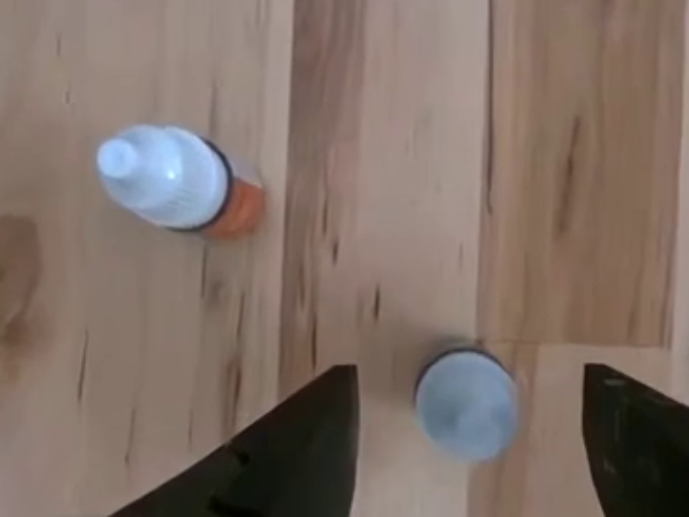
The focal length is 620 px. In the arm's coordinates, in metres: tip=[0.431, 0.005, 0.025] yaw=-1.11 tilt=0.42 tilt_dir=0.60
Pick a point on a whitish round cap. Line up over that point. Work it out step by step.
Whitish round cap: at (464, 405)
Going straight down, the gripper lands at: (479, 388)
Error right in the picture ≈ -0.003 m
Error up in the picture ≈ -0.001 m
Picture right, in the arm's axes = (cos(yaw), sin(yaw)) = (cos(-1.11), sin(-1.11)) = (0.445, -0.896)
Picture up, in the arm's axes = (-sin(yaw), cos(yaw)) = (0.896, 0.445)
Move = error right × picture right + error up × picture up = -0.003 × (0.445, -0.896) + (-0.001) × (0.896, 0.445) = (-0.002, 0.002) m
New position = tip + move = (0.431, 0.005) + (-0.002, 0.002) = (0.429, 0.007) m
Length of the move = √((-0.002)² + 0.002²) = 0.003 m
Lined up before moving (within 0.02 m)? 0.003 < 0.02, so yes
